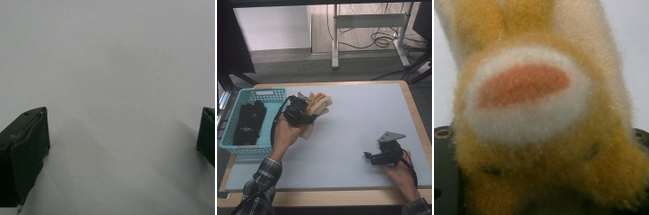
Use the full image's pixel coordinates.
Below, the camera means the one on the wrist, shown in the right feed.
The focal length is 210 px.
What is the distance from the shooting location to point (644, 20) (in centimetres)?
28.2

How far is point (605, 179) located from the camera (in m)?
0.06

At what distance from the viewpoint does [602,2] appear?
0.29 metres

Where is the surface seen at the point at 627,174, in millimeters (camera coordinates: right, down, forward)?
(24, 19, 62)

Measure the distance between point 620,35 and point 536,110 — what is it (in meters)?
0.25

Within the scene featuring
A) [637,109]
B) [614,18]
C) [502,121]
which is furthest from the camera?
[614,18]

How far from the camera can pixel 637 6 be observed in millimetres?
291

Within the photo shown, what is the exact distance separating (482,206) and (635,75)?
236 mm

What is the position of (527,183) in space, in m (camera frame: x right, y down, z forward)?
(-0.004, 0.023, 0.062)

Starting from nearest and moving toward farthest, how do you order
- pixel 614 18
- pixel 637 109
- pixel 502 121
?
1. pixel 502 121
2. pixel 637 109
3. pixel 614 18

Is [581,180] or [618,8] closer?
[581,180]

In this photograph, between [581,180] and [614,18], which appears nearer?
[581,180]

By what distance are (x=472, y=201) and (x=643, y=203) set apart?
5.1cm

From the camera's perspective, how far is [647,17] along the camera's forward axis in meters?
0.28

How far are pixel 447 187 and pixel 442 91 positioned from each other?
0.19m

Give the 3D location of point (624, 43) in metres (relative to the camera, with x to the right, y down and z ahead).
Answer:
(0.101, -0.078, 0.266)

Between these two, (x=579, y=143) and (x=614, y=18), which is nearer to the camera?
(x=579, y=143)

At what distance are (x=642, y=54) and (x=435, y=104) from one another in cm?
25.1

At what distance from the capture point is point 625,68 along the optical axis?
25.2cm

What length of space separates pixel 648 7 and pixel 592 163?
0.989ft

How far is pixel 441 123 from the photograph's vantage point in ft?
0.68

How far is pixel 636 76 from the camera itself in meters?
0.25

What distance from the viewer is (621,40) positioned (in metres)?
0.27
